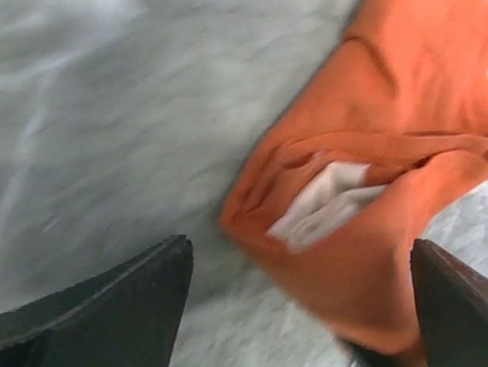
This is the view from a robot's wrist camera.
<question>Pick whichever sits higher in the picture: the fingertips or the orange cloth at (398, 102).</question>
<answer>the orange cloth at (398, 102)</answer>
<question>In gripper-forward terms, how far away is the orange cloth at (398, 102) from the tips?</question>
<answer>about 55 mm</answer>
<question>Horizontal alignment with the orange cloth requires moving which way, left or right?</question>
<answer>right</answer>
